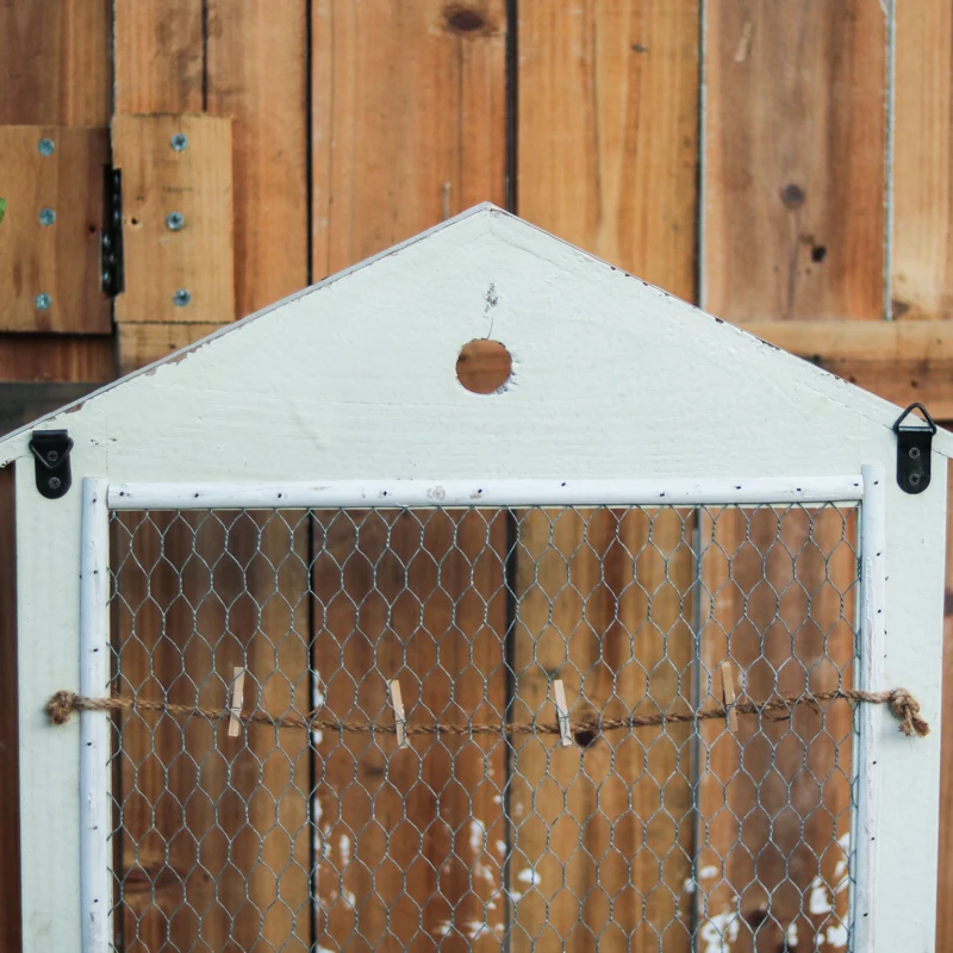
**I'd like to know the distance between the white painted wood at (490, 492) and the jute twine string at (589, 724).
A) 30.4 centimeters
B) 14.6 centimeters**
B)

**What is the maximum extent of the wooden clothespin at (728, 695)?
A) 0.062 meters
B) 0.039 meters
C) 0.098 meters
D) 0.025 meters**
B)

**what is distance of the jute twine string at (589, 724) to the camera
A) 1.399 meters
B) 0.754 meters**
B)

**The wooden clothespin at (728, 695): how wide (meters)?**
0.006 meters

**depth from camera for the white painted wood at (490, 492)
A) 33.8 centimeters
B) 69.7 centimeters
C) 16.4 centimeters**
B)

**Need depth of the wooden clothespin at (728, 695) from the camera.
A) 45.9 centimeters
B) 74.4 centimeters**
B)

